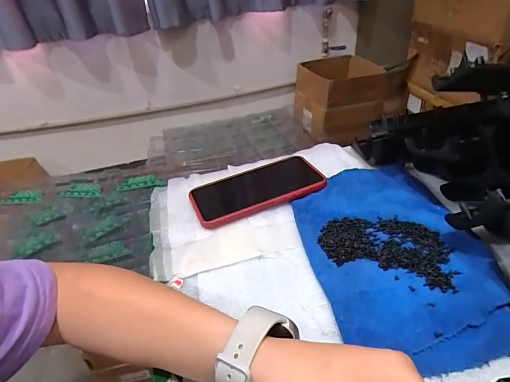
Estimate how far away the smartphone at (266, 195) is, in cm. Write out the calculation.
Edges: (195, 212), (316, 168)
Real size across the view ≈ 16.4 cm
Size in pixels = √((316 − 195)² + (212 − 168)²) = 129 px
Focal length ≈ 340 px
Distance from the camera = focal length × real size / size in pixels = 340 × 16.4 / 129 = 43.2 cm
